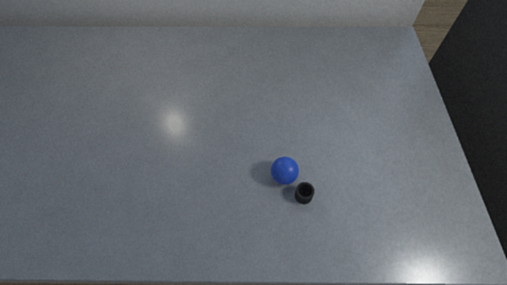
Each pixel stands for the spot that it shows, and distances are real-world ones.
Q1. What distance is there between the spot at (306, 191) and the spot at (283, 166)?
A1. around 7.8cm

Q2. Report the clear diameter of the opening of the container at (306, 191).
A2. around 2.7cm

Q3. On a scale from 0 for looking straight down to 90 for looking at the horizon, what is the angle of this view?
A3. around 32 degrees

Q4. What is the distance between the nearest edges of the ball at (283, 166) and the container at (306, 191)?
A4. around 1.1cm

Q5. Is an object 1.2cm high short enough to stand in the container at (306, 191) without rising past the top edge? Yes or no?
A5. yes

